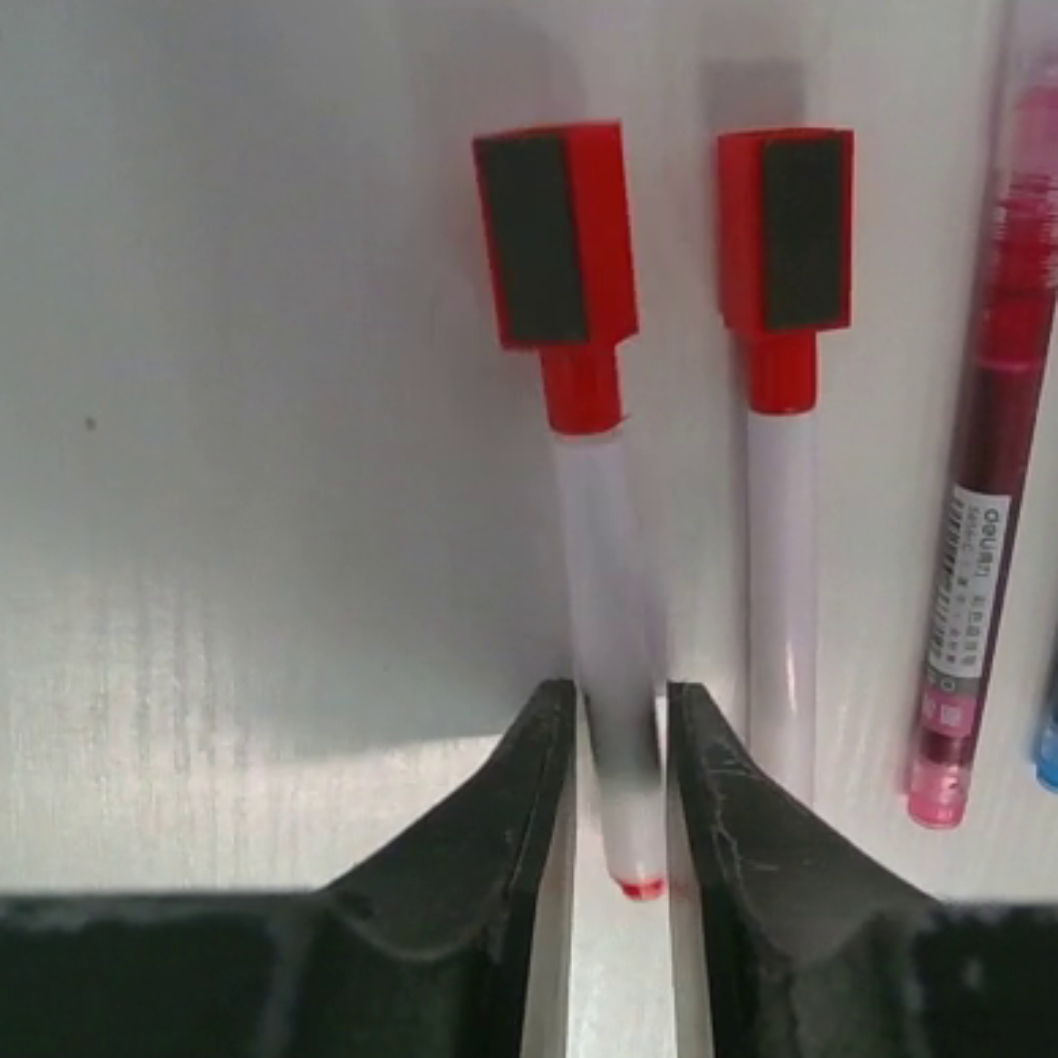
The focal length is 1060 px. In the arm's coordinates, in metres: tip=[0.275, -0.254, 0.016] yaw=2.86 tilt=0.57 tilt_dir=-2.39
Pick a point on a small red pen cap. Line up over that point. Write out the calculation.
Small red pen cap: at (553, 191)
Spot straight below the gripper: (615, 708)
Error right in the image ≈ -0.010 m
Error up in the image ≈ 0.069 m
Image right, in the arm's axes = (cos(yaw), sin(yaw)) = (cos(2.86), sin(2.86)) = (-0.961, 0.278)
Image up, in the arm's axes = (-sin(yaw), cos(yaw)) = (-0.278, -0.961)
Move = error right * image right + error up * image up = -0.010 * (-0.961, 0.278) + 0.069 * (-0.278, -0.961) = (-0.010, -0.069) m
New position = tip + move = (0.275, -0.254) + (-0.010, -0.069) = (0.265, -0.323) m
Distance to move = sqrt((-0.010)^2 + (-0.069)^2) = 0.070 m
Already lined up (within 0.02 m)? 0.070 >= 0.02, so no
